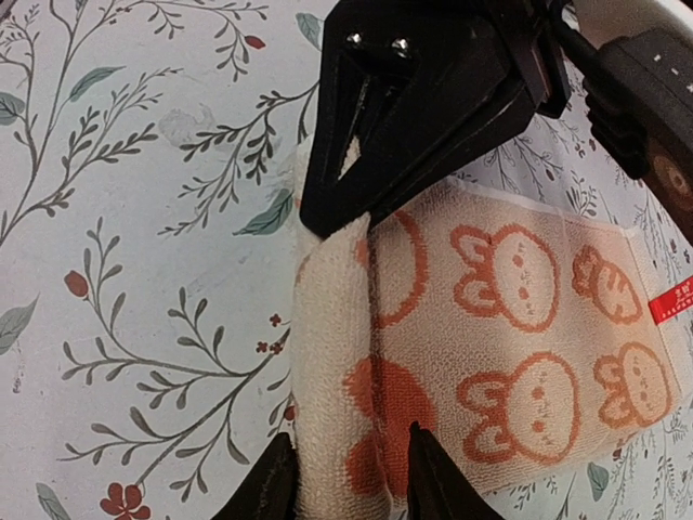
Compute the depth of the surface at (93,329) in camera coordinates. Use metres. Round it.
0.10 metres

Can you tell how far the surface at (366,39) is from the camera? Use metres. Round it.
0.10 metres

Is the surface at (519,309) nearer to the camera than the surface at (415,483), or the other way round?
The surface at (415,483)

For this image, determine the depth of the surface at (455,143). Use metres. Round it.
0.10 metres

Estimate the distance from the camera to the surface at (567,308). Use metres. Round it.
0.16 metres

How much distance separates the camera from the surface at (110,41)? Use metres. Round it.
0.13 metres

